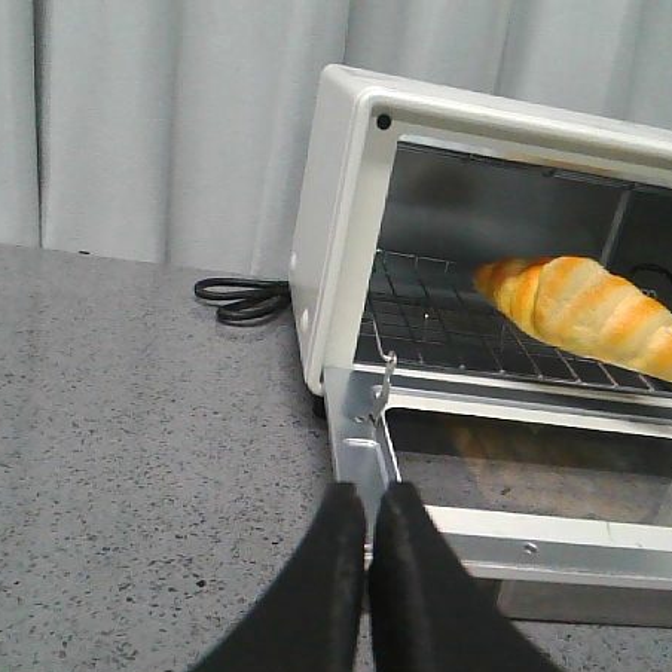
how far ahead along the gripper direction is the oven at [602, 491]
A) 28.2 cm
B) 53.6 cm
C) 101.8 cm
A)
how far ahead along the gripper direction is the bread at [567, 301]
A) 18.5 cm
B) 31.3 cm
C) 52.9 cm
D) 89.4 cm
B)
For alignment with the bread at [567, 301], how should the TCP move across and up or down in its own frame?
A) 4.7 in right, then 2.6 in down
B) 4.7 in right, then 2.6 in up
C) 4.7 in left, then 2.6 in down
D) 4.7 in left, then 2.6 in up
A)
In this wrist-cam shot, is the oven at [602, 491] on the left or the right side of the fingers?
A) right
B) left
A)
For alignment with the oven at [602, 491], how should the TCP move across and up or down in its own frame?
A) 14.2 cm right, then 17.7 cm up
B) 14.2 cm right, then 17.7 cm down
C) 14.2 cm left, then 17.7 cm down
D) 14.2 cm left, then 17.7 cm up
B)
